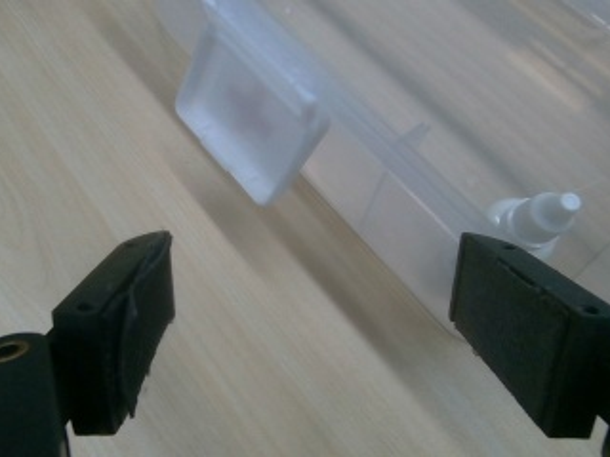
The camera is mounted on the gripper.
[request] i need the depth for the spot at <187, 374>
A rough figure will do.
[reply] 20 cm
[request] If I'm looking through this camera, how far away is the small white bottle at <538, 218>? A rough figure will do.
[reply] 15 cm
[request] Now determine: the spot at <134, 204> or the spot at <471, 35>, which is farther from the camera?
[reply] the spot at <471, 35>
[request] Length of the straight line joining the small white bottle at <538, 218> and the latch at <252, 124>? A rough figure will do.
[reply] 11 cm
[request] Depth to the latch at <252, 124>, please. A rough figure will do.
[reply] 18 cm
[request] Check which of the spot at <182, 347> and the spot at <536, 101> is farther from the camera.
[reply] the spot at <536, 101>
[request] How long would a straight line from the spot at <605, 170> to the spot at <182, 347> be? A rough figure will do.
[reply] 25 cm
